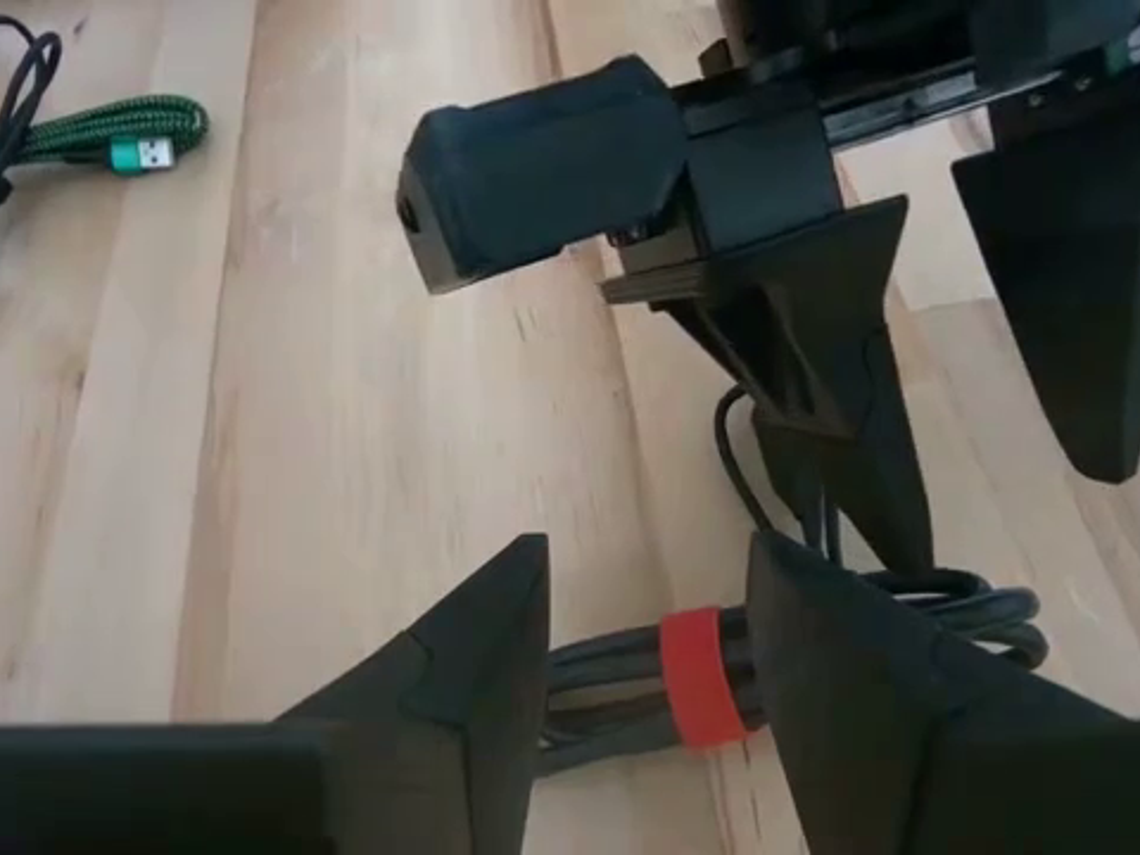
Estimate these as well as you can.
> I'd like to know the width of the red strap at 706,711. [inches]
Close to 0.5 in.
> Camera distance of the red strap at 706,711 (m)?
About 0.163 m.
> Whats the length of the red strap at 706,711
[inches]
About 1.1 in, I think.
